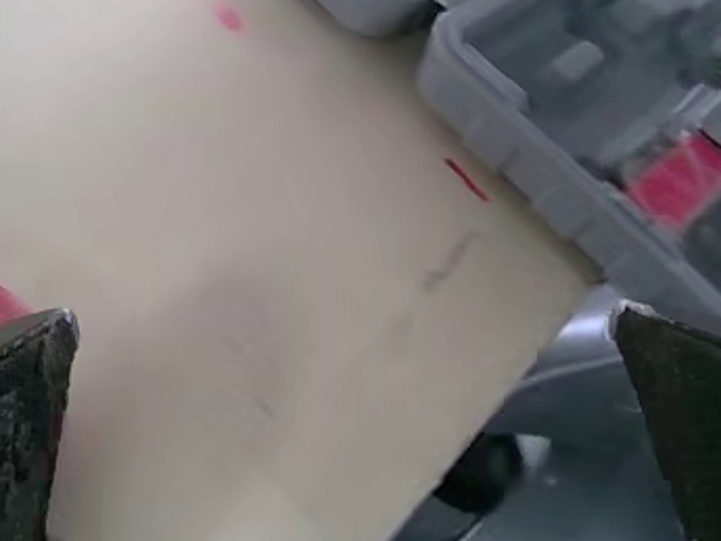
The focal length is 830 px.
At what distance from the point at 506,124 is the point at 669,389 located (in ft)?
0.419

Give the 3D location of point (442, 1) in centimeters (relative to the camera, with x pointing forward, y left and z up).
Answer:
(22.4, -2.2, 7.3)

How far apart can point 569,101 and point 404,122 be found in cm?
5.6

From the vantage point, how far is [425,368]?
0.179 metres

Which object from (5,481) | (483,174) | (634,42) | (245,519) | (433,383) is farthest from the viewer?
(634,42)

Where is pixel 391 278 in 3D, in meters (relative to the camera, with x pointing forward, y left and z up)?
(0.188, -0.007, -0.002)

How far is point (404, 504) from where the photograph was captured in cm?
16.2

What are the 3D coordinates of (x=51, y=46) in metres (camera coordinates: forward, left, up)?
(0.182, 0.071, 0.051)

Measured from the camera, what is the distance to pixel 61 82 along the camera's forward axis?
7.00 inches

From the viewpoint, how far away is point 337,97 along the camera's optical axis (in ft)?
0.688

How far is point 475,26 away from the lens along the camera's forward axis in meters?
0.221

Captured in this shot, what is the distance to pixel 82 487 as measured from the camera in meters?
0.136

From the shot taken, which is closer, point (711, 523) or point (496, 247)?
point (711, 523)

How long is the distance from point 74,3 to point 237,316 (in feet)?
0.295

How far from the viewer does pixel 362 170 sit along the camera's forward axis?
0.200 m

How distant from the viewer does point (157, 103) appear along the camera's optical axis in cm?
18.6

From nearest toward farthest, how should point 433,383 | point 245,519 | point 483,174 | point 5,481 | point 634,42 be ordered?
point 5,481, point 245,519, point 433,383, point 483,174, point 634,42

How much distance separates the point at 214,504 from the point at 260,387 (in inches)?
0.99

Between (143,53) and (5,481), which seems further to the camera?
(143,53)

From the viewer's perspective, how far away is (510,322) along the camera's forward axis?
0.640ft

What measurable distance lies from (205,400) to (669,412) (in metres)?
0.088

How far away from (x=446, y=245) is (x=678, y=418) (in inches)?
4.36

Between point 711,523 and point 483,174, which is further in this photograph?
point 483,174
